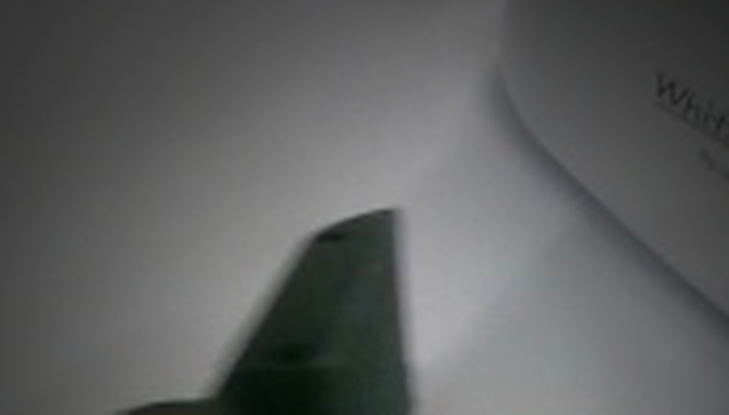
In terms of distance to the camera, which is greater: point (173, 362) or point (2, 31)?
point (2, 31)
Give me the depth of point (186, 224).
13.9 cm
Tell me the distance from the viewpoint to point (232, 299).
13.2 cm
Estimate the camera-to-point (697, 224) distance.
11.9 cm
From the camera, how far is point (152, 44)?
15.6 cm
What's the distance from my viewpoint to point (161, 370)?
12.6 cm
